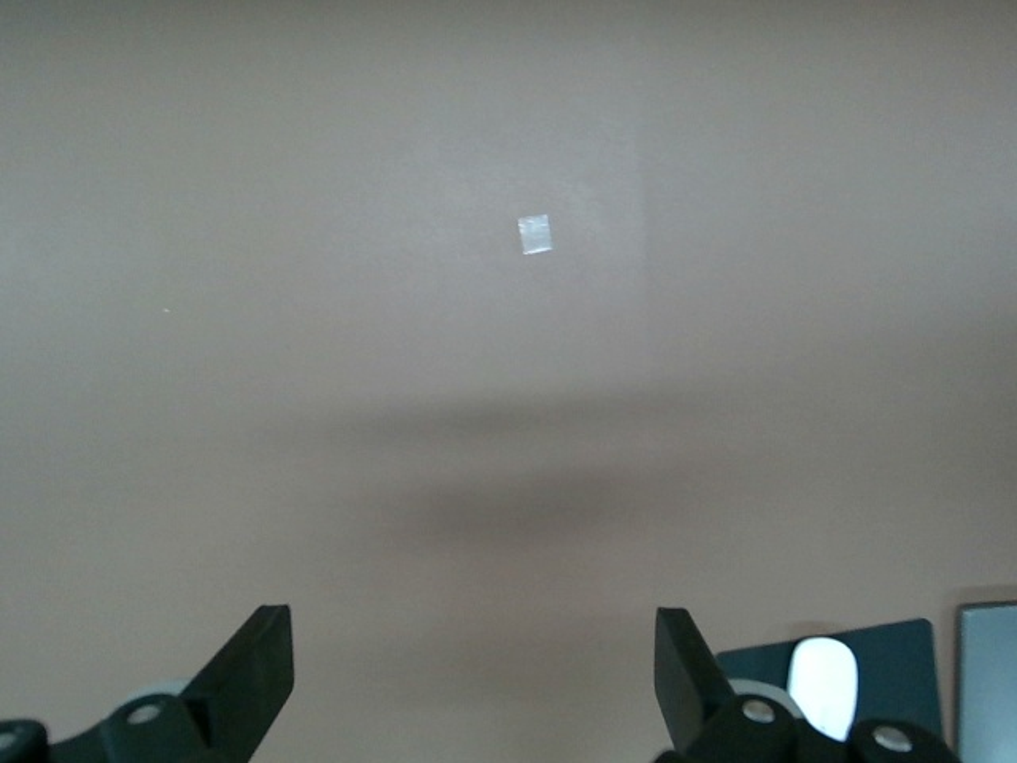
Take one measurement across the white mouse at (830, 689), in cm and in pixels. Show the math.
Actual span ~ 6.2 cm
Edge pixels: (788, 689), (857, 689)
Span in the image = 857 - 788 = 69 px
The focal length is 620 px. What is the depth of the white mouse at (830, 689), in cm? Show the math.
Depth = focal length * actual span / span in the image = 620 * 6.2 / 69 = 55.7 cm
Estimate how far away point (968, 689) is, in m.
0.570
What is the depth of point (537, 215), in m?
0.517
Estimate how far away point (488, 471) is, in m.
0.553
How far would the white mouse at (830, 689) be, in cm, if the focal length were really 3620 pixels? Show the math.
Depth = focal length * actual span / span in the image = 3620 * 6.2 / 69 = 325.3 cm
